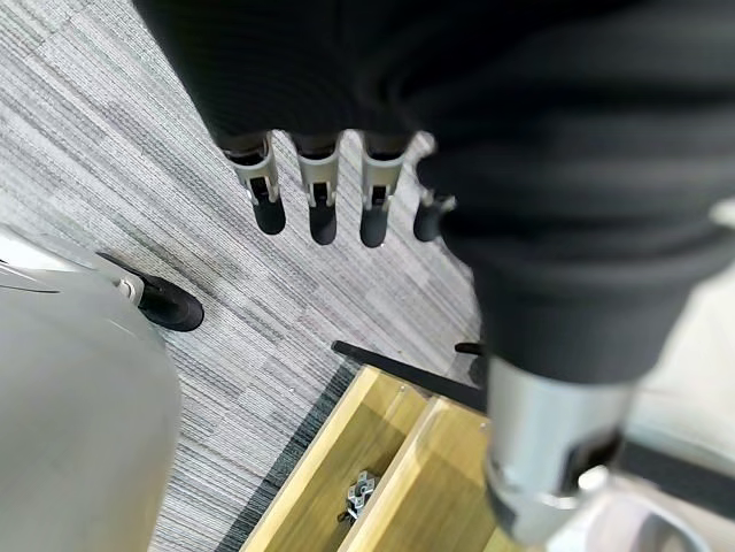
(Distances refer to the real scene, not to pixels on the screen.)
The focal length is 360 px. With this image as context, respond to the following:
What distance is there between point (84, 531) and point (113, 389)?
0.07 metres

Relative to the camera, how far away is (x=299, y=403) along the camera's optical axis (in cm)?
68.3

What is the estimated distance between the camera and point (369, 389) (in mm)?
628

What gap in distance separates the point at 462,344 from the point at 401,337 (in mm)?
166

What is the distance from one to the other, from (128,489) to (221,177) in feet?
1.80

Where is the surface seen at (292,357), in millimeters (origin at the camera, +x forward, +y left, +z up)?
(670, 157, -110)

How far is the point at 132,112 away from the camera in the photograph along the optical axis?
0.53 metres

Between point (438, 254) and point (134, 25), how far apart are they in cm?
65.2

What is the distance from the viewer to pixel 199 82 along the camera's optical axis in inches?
2.68

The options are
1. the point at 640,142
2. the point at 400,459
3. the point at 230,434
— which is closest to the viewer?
the point at 640,142

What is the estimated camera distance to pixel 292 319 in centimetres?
66.5

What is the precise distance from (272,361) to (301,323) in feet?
0.28

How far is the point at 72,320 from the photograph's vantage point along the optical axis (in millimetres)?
197

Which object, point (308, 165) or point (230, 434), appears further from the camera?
point (230, 434)

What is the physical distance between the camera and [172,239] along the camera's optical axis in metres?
0.56

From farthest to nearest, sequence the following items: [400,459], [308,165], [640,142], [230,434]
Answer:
[230,434] > [400,459] > [308,165] > [640,142]

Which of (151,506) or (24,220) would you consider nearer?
(151,506)

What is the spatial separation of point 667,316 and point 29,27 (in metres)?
0.75

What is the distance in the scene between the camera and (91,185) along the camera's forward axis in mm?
510

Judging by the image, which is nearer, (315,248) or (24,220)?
(24,220)

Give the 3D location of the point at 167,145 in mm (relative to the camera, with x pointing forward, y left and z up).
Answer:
(549, 320, 235)

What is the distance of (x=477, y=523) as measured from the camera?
1.638 ft

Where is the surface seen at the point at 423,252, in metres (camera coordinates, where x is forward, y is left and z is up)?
(0.796, -0.106, 0.103)
